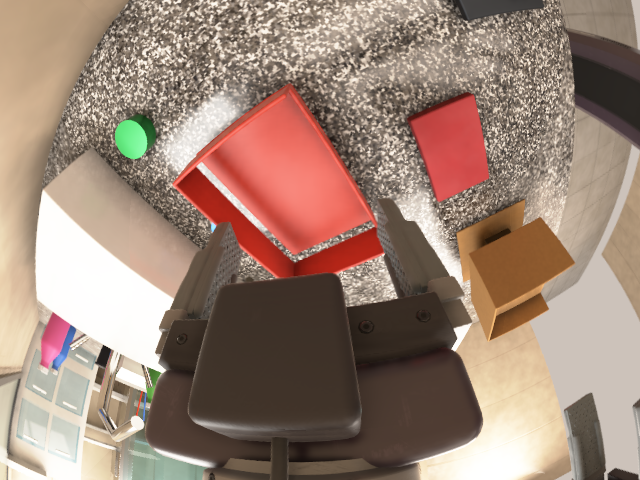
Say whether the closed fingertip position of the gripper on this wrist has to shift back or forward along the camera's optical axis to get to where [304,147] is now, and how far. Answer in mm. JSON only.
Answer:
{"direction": "forward", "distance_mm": 26}

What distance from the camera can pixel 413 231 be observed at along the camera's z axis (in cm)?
11.5

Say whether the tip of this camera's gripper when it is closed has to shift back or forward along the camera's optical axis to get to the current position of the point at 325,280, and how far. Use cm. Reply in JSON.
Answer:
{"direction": "back", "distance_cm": 10.4}

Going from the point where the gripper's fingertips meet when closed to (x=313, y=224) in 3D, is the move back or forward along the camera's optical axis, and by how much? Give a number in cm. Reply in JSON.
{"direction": "forward", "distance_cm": 8.3}

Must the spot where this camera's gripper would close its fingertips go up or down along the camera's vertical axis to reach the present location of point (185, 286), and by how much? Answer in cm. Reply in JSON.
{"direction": "down", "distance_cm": 3.1}

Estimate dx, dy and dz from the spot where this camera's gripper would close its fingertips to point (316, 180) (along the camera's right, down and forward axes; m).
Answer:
(0.007, -0.043, 0.048)

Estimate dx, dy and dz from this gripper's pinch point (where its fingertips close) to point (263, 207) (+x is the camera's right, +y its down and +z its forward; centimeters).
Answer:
(-4.3, -2.3, 6.6)

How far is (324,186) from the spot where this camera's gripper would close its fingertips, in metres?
0.067

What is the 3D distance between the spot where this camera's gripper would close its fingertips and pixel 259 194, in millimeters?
79

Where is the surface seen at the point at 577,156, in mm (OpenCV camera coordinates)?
(2003, -650, 1033)

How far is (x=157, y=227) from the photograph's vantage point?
0.220 metres

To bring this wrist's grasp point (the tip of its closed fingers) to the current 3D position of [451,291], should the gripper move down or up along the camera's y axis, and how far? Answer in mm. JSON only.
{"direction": "down", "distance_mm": 27}

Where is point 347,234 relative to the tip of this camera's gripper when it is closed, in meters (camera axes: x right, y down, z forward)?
(0.040, 0.002, 0.108)

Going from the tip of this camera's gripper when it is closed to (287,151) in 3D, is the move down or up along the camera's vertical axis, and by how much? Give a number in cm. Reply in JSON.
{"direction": "up", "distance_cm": 6.3}

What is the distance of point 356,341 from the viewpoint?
0.063 m

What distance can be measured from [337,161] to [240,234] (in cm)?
9.8

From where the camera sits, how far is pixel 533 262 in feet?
0.605

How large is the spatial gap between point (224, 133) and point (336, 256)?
5.79 inches

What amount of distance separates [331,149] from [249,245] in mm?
103

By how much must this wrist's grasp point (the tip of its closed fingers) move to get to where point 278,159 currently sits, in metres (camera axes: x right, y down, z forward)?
(-0.024, -0.058, 0.032)
